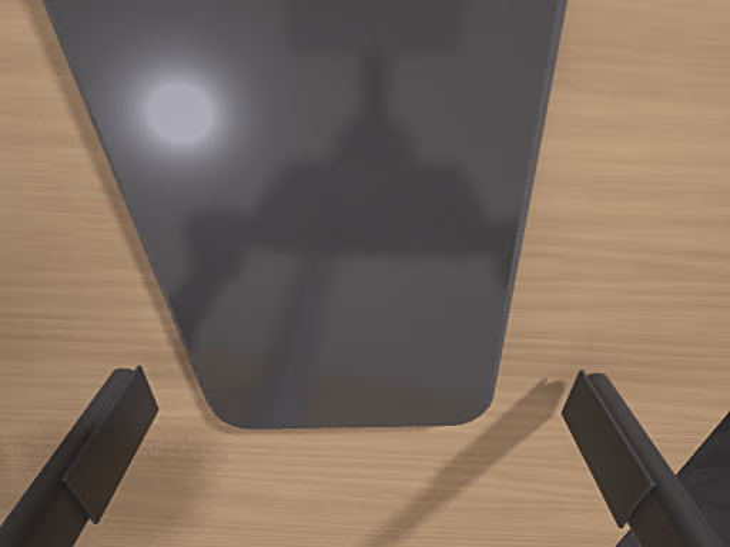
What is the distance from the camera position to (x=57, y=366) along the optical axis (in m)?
0.104

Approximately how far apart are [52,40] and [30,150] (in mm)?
21

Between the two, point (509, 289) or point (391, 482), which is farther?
point (391, 482)

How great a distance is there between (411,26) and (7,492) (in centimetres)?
19.4

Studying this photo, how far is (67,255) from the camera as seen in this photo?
8.5 cm

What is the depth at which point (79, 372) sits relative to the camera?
0.344 ft

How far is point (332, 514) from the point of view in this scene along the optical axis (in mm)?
144

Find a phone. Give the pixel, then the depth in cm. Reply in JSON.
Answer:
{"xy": [325, 190], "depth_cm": 6.7}

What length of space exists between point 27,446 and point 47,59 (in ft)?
0.397

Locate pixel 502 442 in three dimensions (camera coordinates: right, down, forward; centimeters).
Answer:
(4.2, 5.1, 11.8)

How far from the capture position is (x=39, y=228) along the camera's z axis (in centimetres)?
8.2

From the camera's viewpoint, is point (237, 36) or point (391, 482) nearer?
point (237, 36)

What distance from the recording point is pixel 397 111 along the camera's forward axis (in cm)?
6.0

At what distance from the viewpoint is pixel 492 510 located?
0.459 feet

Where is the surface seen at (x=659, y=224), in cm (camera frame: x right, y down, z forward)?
(5.9, -1.0, 7.9)

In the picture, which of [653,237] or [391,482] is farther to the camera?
[391,482]

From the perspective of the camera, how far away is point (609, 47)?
6.2cm

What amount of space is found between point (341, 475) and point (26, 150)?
0.120 meters
